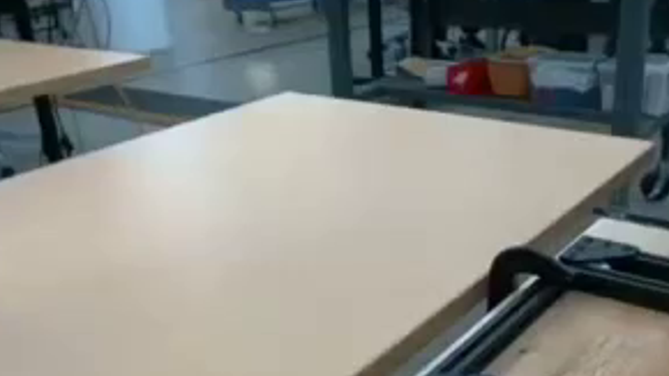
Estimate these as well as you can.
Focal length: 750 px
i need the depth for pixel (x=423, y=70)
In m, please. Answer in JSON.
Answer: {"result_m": 3.126}
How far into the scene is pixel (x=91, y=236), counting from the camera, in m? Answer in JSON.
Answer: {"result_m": 0.866}
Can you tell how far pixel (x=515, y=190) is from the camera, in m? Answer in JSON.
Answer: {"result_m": 0.912}
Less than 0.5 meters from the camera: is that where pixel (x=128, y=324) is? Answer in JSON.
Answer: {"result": false}
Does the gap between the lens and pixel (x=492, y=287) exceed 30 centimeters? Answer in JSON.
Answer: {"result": true}
